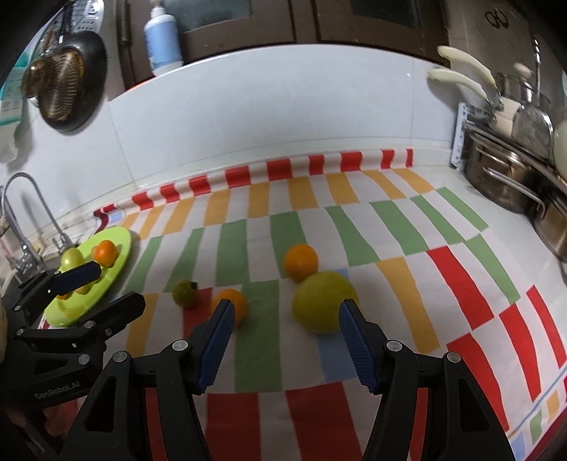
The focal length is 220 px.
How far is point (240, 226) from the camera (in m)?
0.295
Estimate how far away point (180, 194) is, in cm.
38.2
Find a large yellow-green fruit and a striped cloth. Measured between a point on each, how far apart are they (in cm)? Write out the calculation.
Large yellow-green fruit: at (318, 298), depth ≈ 14.9 cm
Striped cloth: at (430, 272), depth ≈ 19.8 cm
Offset in the image plane ≈ 13.3 cm
Depth offset = 19.8 - 14.9 = 4.9 cm
Distance = sqrt(offset in the image plane^2 + depth offset^2) = sqrt(13.3^2 + 4.9^2) = 14.2 cm
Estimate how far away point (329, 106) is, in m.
0.328
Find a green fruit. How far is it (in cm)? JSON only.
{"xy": [184, 293], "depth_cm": 19.1}
